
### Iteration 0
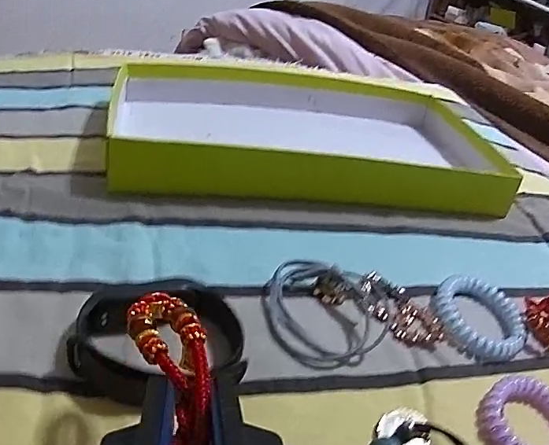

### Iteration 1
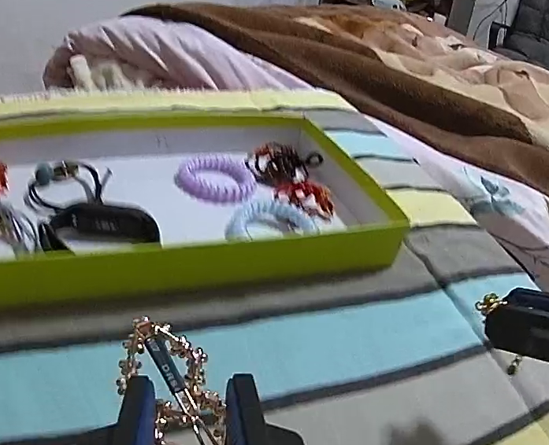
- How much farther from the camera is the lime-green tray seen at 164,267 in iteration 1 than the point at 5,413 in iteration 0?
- 8.9 cm.
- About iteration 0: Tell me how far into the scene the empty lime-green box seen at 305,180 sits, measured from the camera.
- 27.5 cm.
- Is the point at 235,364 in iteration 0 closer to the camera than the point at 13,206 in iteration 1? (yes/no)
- Yes.
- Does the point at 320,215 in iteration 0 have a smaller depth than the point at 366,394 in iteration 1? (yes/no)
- No.
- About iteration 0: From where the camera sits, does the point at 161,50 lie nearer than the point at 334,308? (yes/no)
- No.
